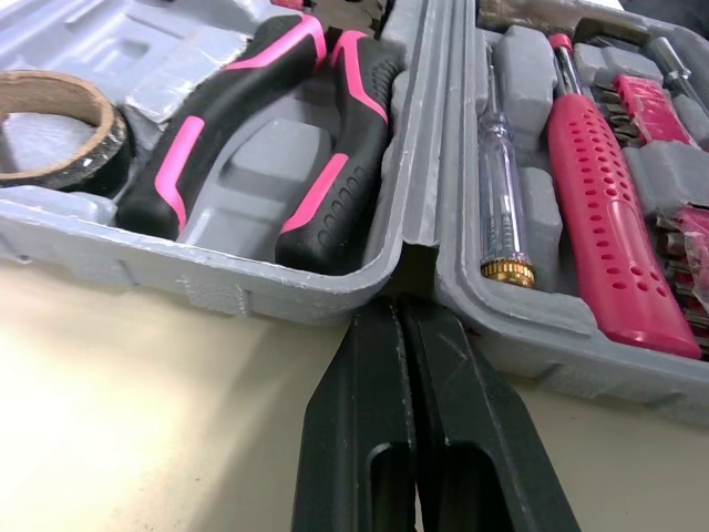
Input: Estimate depth: the point at x=678, y=304.
1. 39.4 cm 2. 10.4 cm 3. 5.3 cm 4. 20.2 cm
Output: 2
Input: Estimate depth: the point at x=123, y=415.
1. 8.2 cm 2. 15.3 cm
Output: 1
Input: Estimate depth: the point at x=318, y=172.
1. 11.6 cm 2. 23.4 cm
Output: 1
Input: Estimate depth: the point at x=562, y=390.
1. 1.4 cm 2. 9.4 cm 3. 2.6 cm 4. 4.9 cm
Output: 2
Input: Estimate depth: the point at x=100, y=119.
1. 10.9 cm 2. 18.8 cm
Output: 1
Input: Estimate depth: the point at x=608, y=280.
1. 9.8 cm 2. 5.5 cm
Output: 1
Input: What's the range from the camera to the point at x=345, y=211?
1. 4.7 cm 2. 2.2 cm 3. 9.8 cm 4. 20.3 cm
Output: 3
